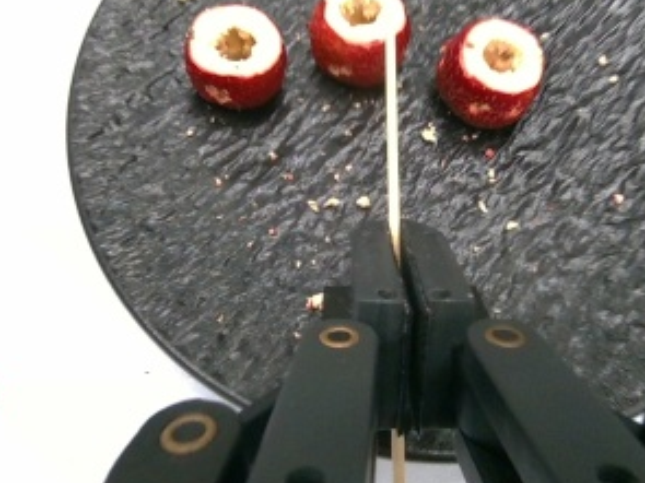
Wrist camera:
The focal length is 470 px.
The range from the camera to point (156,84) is 6 inches.
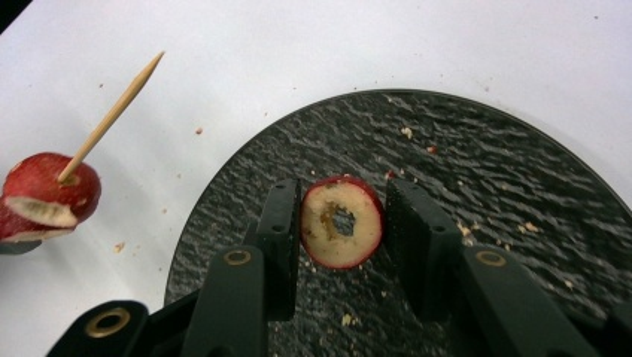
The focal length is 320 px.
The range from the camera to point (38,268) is 9 inches.
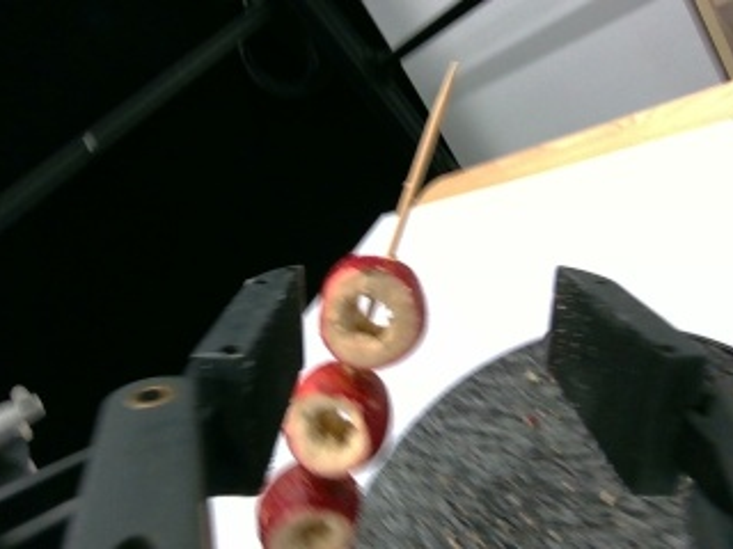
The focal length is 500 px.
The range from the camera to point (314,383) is 5 inches.
